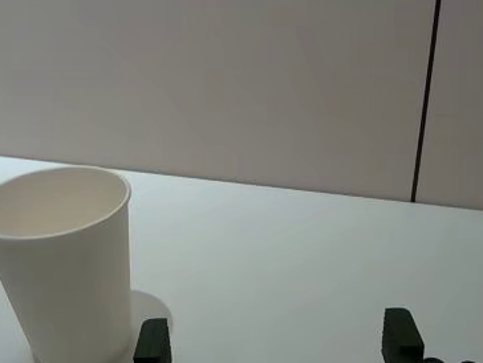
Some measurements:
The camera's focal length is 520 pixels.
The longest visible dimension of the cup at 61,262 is 0.131 m.
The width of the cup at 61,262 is 0.074 m.
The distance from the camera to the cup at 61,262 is 0.278 m.
